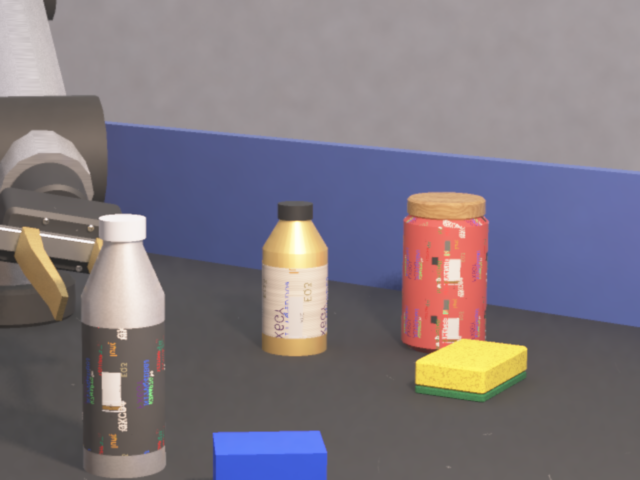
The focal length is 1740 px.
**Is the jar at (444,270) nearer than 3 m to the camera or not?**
Yes.

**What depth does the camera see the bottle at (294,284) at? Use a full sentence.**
The camera depth at the bottle at (294,284) is 1.46 m.

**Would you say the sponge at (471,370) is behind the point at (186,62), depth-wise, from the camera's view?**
No.

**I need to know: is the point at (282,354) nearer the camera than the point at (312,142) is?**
Yes.

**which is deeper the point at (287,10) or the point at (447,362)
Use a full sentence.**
Between the point at (287,10) and the point at (447,362), the object deeper in the scene is the point at (287,10).

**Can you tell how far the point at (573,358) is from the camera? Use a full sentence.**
The z-distance from the camera to the point at (573,358) is 1.48 m.

